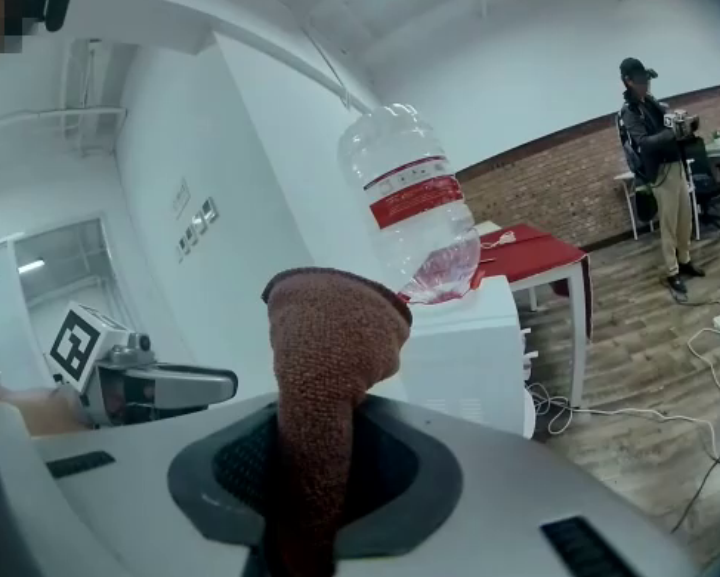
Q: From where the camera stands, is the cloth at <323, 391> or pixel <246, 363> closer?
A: The cloth at <323, 391>
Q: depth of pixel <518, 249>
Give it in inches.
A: 41.3 in
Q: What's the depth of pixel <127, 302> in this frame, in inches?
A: 51.8 in
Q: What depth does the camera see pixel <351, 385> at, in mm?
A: 80 mm
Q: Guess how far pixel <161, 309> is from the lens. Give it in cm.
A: 151.8 cm
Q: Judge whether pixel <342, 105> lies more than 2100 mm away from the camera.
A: No
